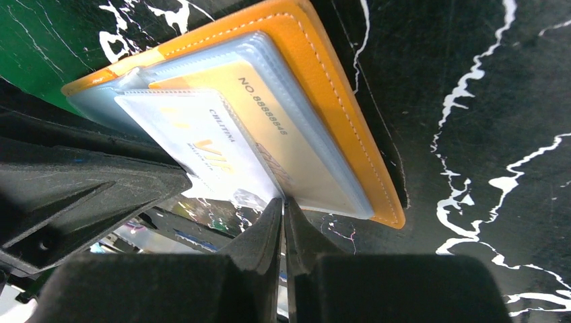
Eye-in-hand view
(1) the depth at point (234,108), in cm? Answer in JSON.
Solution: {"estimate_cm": 9.9}
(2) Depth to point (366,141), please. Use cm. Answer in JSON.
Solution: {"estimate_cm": 9.4}
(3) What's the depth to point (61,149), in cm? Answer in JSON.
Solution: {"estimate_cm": 12.2}
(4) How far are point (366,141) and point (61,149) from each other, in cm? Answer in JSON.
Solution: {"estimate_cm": 12.4}
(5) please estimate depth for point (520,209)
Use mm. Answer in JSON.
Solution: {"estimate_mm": 96}
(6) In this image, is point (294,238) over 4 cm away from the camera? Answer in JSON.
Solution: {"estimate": true}
